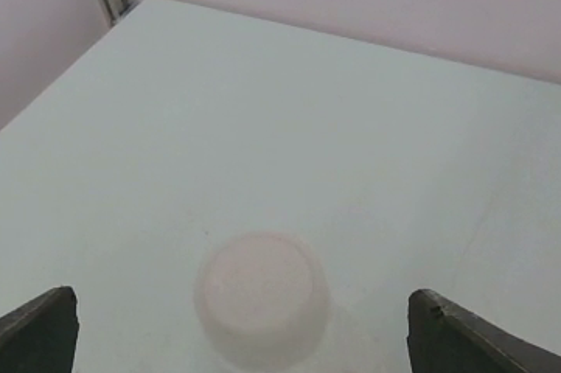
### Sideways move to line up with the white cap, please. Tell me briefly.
6 millimeters right.

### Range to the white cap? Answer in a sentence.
I'd say 144 millimeters.

